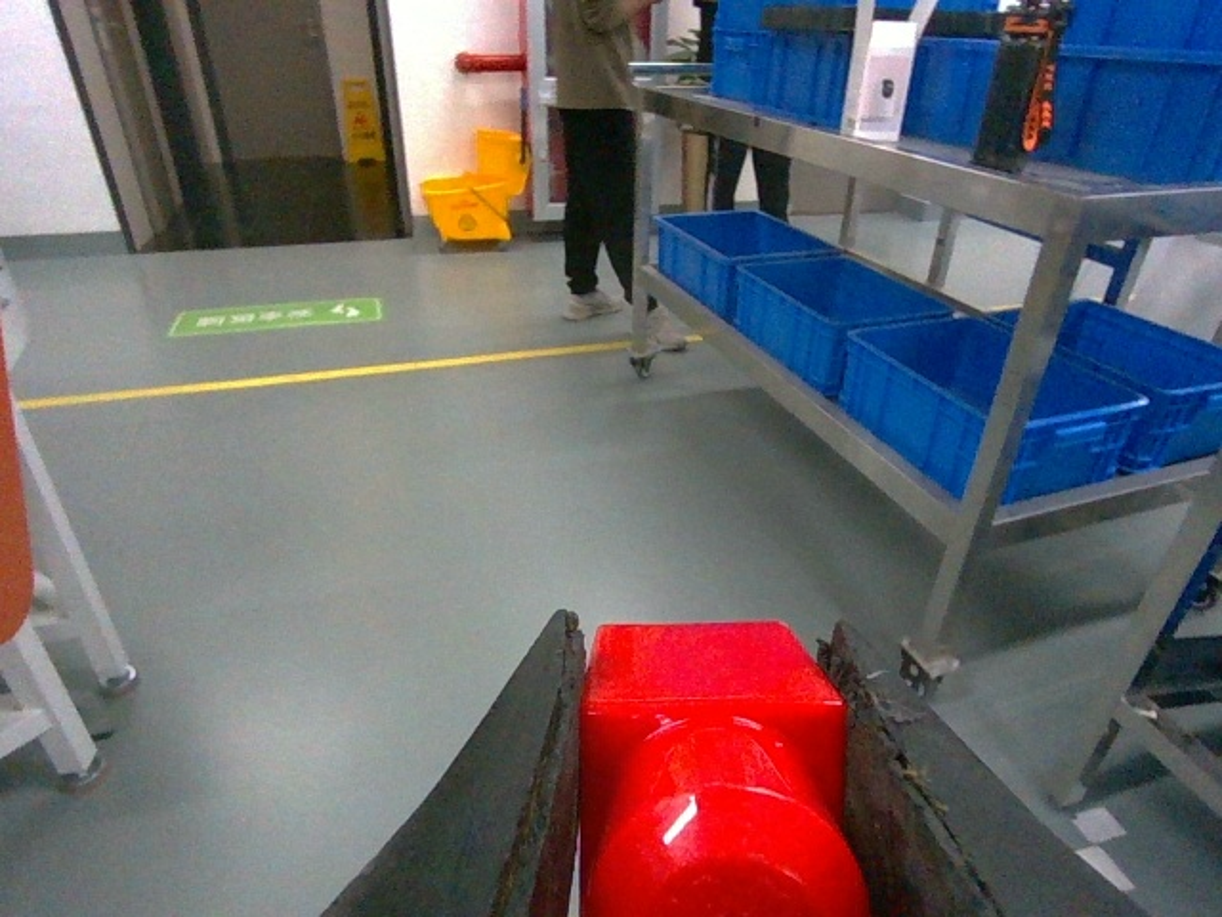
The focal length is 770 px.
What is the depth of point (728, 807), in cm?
7.2
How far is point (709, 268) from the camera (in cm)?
199.7
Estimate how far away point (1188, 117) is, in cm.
108.0
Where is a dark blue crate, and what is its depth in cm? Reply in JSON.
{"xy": [799, 306], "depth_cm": 164.0}
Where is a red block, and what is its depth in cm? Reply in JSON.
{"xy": [711, 721], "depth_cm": 8.6}
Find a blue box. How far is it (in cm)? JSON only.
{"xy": [701, 247], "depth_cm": 201.9}
